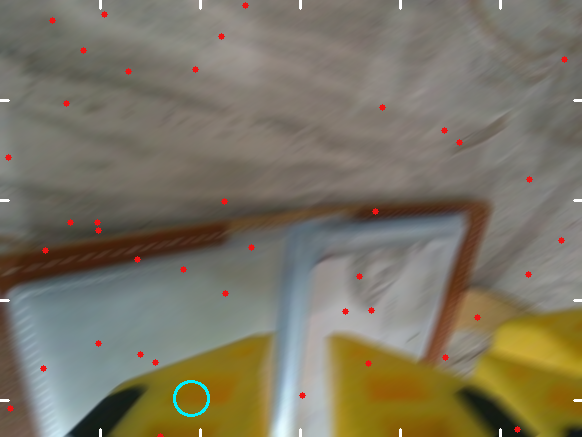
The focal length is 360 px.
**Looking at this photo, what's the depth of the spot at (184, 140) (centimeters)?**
8.4cm

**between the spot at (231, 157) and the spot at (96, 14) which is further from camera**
the spot at (231, 157)

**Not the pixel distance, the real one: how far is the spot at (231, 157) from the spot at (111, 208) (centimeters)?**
3.1cm

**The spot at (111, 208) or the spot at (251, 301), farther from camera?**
the spot at (251, 301)

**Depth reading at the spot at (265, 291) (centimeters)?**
10.5cm

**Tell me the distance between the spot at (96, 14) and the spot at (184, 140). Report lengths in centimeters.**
2.9cm

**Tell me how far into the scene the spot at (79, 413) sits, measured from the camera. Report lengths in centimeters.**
9.4cm

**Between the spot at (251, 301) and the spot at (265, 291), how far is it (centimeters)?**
0.5cm

